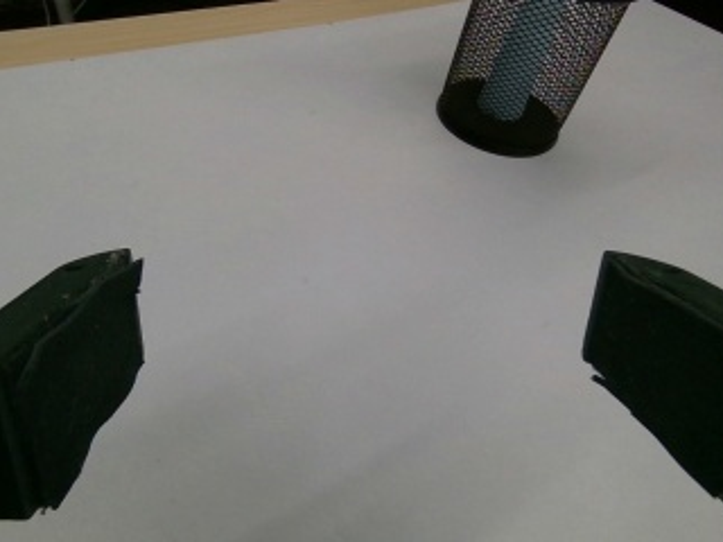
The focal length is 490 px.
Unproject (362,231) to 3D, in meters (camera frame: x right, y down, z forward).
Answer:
(0.000, -0.020, 0.249)

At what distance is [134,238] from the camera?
221 millimetres

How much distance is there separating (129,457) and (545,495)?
145 mm

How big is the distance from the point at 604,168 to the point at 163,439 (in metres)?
0.302

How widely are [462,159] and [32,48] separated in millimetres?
324

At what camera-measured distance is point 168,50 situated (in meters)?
0.336

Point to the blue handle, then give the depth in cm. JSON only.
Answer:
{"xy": [518, 68], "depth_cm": 27.5}

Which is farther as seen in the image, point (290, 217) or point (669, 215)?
point (669, 215)

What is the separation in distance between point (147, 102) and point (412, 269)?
193mm

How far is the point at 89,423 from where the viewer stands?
0.072 metres

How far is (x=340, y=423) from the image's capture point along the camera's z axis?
18.1cm

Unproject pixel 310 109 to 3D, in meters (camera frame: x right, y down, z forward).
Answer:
(-0.033, -0.104, 0.314)

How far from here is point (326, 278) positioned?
225mm

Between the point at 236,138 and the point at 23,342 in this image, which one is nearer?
the point at 23,342

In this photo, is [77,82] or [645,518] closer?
[645,518]

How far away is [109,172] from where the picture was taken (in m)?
0.246

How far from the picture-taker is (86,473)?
0.504ft

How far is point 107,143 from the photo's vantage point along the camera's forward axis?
261mm
